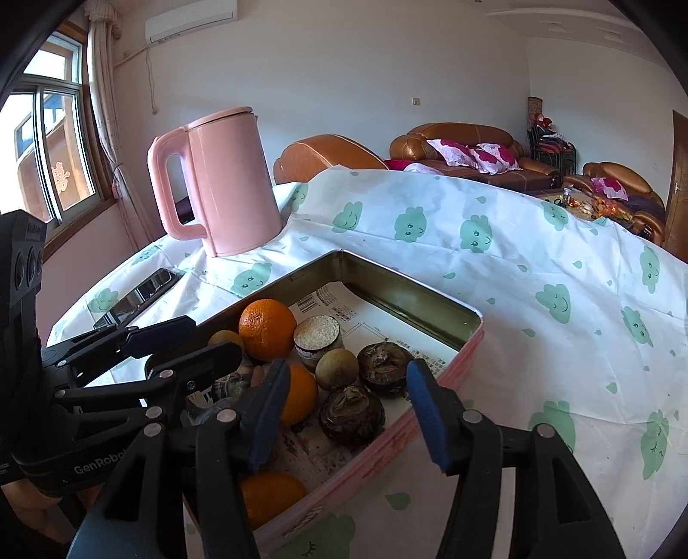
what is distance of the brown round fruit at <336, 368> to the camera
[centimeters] 15.7 centimeters
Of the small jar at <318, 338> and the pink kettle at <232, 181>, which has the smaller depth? The small jar
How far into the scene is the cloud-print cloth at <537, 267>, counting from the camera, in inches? 10.2 inches
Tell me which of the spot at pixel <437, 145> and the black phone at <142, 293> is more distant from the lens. The spot at pixel <437, 145>
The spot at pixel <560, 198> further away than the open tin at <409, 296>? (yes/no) Yes
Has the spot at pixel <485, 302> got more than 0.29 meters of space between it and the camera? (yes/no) No
